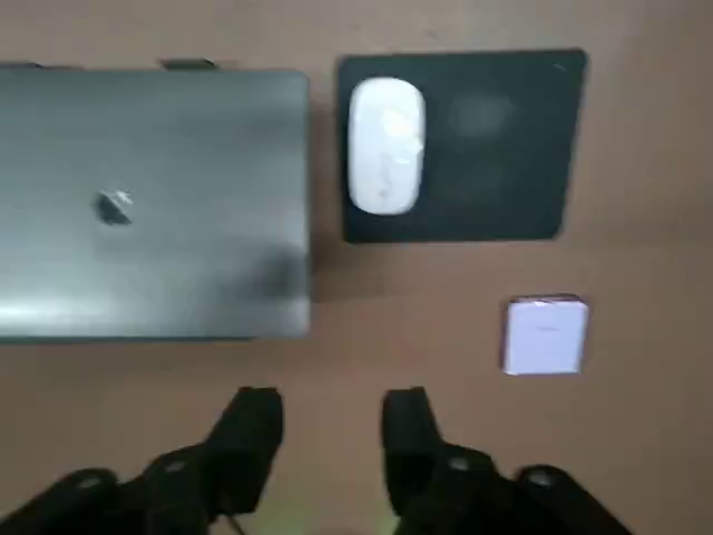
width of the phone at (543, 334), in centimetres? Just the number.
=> 8.2
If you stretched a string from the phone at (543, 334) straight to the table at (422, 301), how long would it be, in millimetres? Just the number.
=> 126
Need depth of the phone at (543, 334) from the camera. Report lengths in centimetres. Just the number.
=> 43.4
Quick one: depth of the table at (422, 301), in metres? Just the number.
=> 0.438
